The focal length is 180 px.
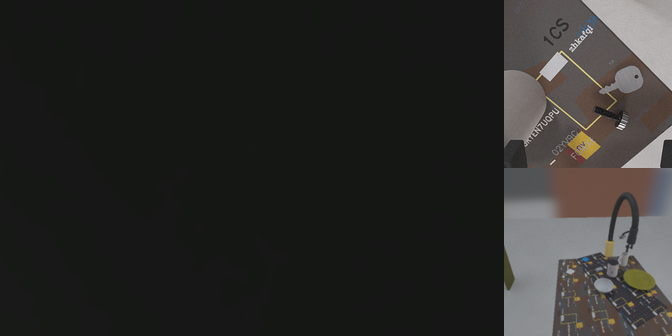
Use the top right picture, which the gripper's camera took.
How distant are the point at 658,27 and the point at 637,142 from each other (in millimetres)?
971

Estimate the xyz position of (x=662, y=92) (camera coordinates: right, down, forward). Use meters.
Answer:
(0.078, 0.009, 0.186)

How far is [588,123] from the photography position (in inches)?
7.89

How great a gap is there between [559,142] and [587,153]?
0.035 metres

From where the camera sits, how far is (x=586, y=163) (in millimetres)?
216

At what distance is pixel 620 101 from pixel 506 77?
11.3 centimetres

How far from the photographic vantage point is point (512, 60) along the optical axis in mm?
183

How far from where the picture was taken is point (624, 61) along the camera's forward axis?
7.04 inches

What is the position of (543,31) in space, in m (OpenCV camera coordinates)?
(-0.042, -0.050, 0.174)

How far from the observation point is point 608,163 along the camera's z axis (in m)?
0.215

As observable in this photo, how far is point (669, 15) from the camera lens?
100.2 cm

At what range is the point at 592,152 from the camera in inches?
8.31

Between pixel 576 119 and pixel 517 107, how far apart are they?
7.9 centimetres

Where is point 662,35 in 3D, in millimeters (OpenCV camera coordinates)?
(432, -282, 1034)

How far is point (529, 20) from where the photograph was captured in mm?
172

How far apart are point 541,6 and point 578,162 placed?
0.571 ft

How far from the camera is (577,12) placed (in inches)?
6.59

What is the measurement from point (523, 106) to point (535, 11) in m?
0.089
